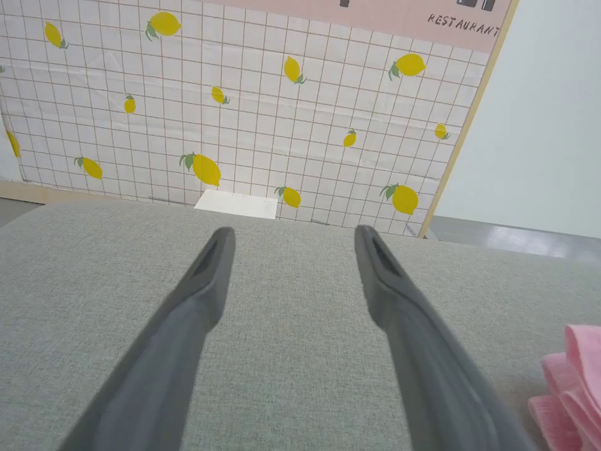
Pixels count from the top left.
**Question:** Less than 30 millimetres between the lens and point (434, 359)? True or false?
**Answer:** false

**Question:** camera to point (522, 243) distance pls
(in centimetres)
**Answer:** about 117.9 centimetres

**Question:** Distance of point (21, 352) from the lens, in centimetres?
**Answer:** about 19.2 centimetres

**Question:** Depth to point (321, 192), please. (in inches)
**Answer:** about 35.5 inches

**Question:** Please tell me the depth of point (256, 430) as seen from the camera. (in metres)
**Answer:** about 0.178 metres

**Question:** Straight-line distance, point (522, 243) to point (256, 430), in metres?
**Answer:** about 1.316 metres

